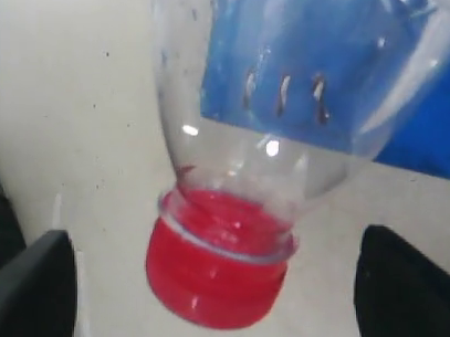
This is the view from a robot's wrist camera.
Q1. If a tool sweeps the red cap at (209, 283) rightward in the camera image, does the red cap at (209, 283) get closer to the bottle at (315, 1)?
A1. Yes

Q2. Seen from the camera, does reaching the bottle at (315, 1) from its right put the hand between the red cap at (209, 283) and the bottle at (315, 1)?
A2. No

